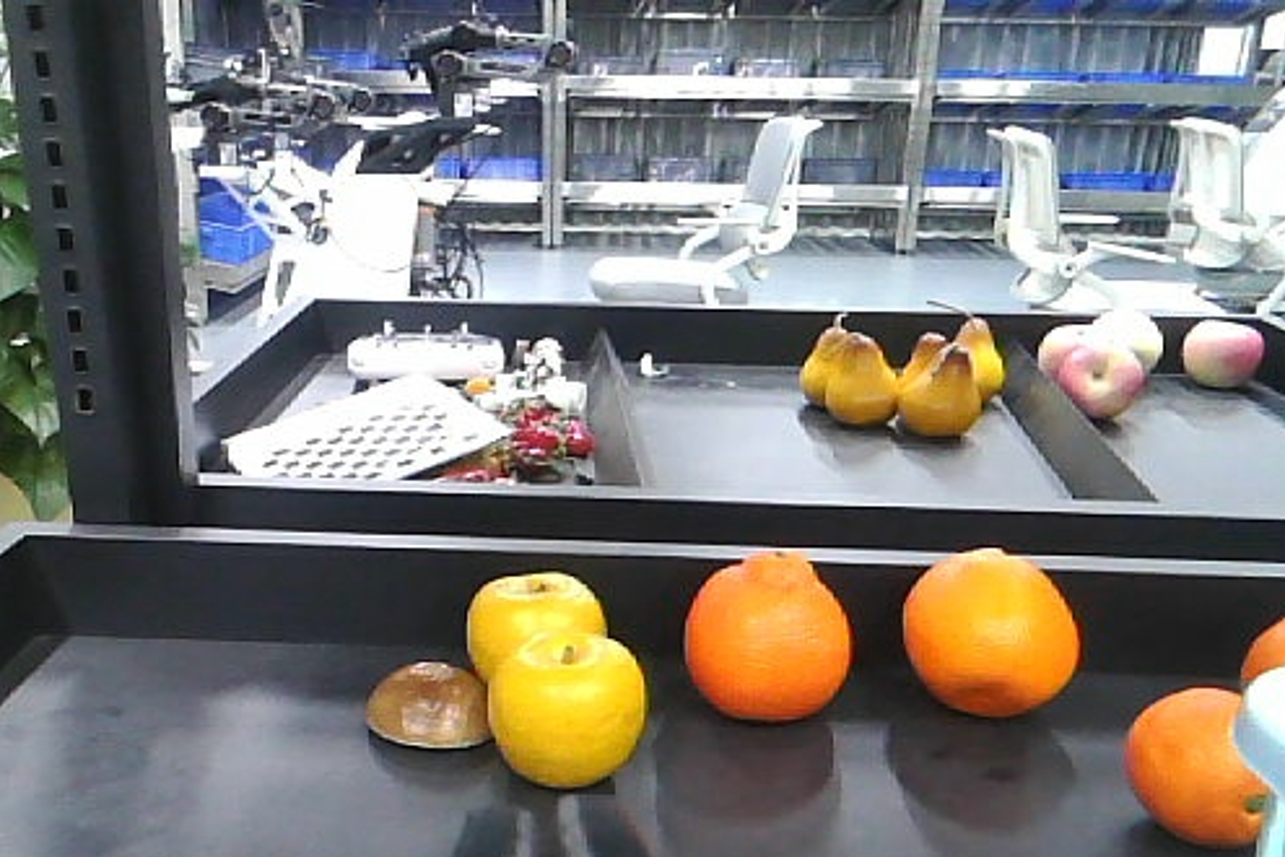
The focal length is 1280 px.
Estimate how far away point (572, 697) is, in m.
0.68
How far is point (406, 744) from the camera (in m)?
0.74
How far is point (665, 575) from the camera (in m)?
0.83
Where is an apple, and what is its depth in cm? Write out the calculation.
Location: (1223, 351)
Edges: (1222, 320), (1222, 388)
Apparent size = 388 - 320 = 68 px
Real size: about 7.7 cm
Distance from the camera = focal length * real size / apparent size = 1280 * 7.7 / 68 = 144.9 cm
